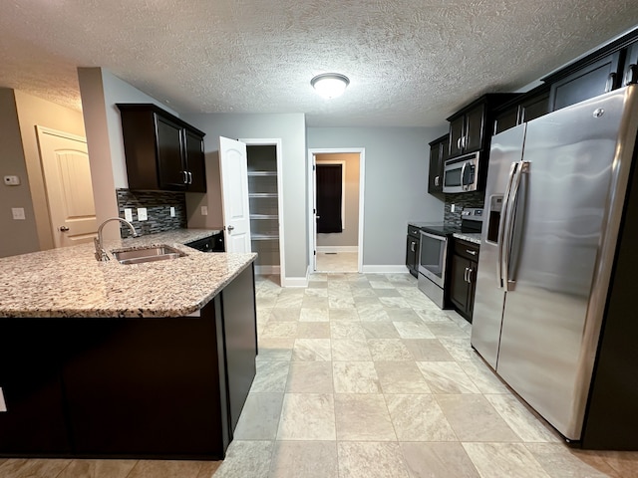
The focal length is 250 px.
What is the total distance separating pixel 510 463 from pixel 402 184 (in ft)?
11.6

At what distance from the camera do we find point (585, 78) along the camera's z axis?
5.46 ft

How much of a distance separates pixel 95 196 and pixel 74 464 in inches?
80.7

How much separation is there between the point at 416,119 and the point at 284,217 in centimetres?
234

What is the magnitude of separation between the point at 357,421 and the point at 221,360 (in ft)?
2.83

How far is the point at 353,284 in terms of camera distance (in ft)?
12.4

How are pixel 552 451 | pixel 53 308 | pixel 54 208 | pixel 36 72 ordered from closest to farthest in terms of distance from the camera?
1. pixel 53 308
2. pixel 552 451
3. pixel 36 72
4. pixel 54 208

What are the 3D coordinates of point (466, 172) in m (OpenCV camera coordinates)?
(1.66, -0.75, 2.85)

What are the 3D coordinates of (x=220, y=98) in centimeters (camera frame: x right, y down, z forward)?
(-108, -156, 278)

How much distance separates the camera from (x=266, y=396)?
161 centimetres

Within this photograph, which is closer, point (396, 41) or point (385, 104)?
point (396, 41)

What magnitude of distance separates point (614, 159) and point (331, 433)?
1.83 meters

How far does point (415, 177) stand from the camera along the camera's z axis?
4.07 metres

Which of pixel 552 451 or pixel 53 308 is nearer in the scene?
pixel 53 308

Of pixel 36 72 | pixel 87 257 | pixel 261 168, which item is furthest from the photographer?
pixel 261 168

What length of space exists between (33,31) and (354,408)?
317 centimetres

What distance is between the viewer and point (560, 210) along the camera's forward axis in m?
1.25

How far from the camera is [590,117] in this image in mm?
1130

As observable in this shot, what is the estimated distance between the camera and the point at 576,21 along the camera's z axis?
1.55 m

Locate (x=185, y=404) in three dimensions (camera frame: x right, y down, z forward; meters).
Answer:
(-0.60, 0.75, 1.13)

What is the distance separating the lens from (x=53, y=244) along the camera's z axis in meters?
2.93

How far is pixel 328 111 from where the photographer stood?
321 centimetres

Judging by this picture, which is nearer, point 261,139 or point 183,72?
point 183,72
